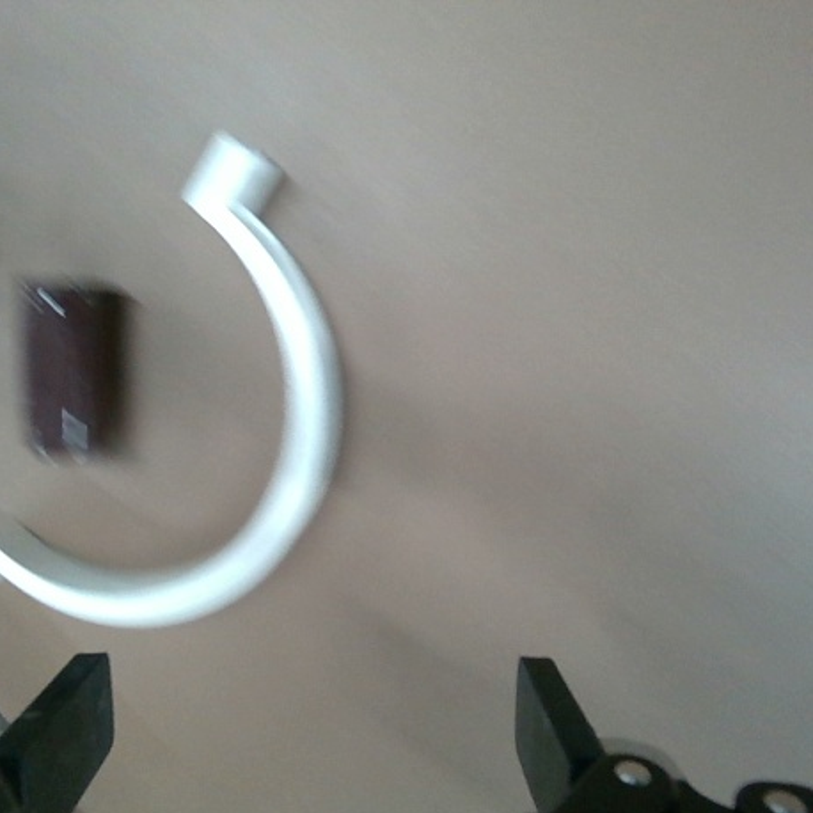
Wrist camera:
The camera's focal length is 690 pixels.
**What's the offset between my fingertips and the dark maroon capacitor at pixel x=73, y=318, per axis of my own frame?
A. right 9 centimeters, down 9 centimeters and forward 8 centimeters
B. left 9 centimeters, up 9 centimeters and forward 8 centimeters
C. left 9 centimeters, down 9 centimeters and forward 8 centimeters
D. right 9 centimeters, up 9 centimeters and forward 8 centimeters**
B.

